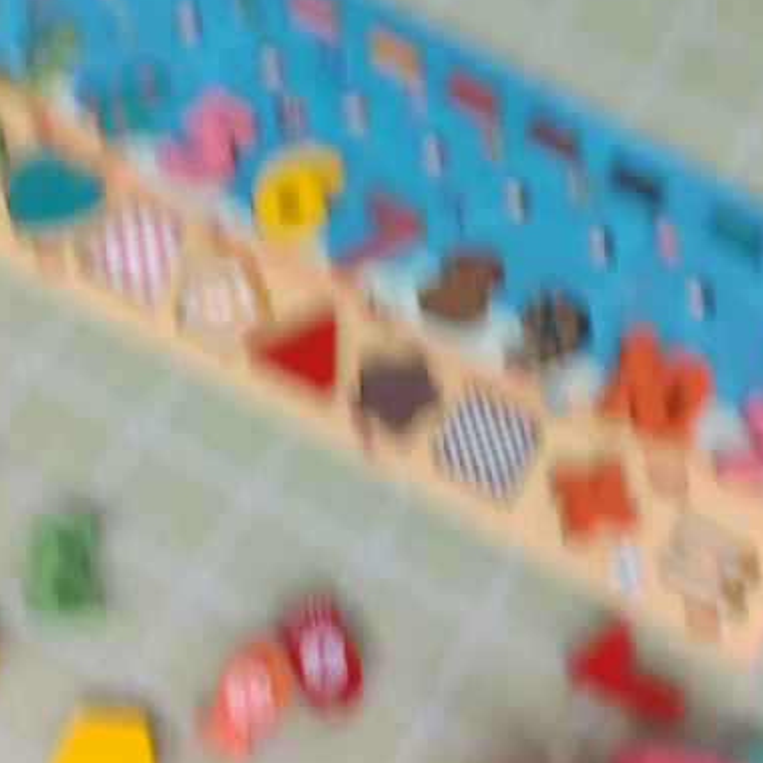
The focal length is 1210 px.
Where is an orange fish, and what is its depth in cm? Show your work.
Pixel: (245, 709)
Edges: (218, 682), (280, 716)
Apparent size = √((280 − 218)² + (716 − 682)²) = 71 px
Physical size ≈ 2.4 cm
Distance from the camera = focal length × physical size ÷ apparent size = 1210 × 2.4 ÷ 71 = 40.9 cm
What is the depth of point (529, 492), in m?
0.449
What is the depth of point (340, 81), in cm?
49.4
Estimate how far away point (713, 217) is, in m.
0.495
